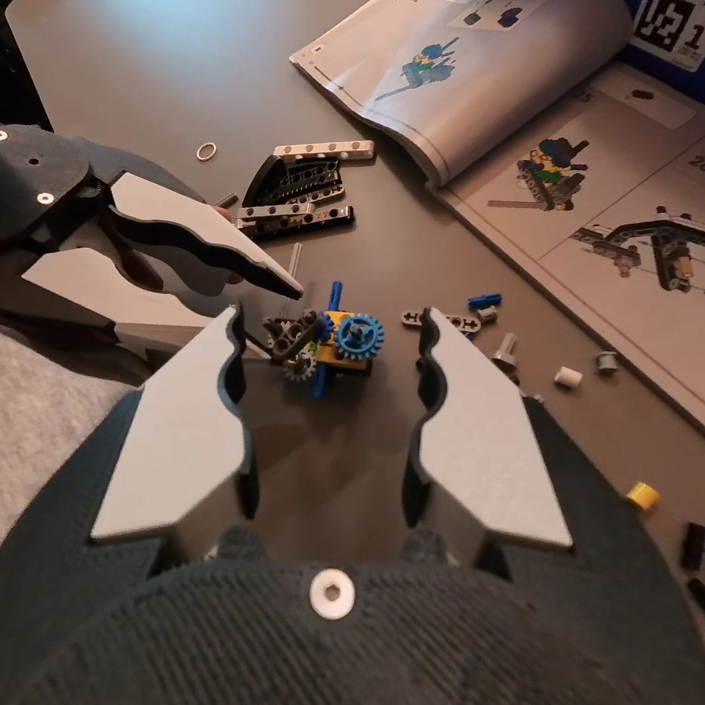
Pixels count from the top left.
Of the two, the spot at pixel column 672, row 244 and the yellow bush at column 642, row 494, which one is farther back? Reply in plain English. The spot at pixel column 672, row 244 is deeper.
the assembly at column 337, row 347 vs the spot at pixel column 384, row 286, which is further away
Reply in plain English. The spot at pixel column 384, row 286 is further away.
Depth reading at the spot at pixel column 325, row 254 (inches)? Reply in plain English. Roughly 8.7 in.
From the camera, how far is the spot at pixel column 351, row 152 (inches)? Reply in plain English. Estimated at 9.1 in.
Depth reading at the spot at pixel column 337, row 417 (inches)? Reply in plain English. Around 7.5 in.
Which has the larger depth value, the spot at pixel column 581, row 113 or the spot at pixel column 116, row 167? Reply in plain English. Farther: the spot at pixel column 581, row 113
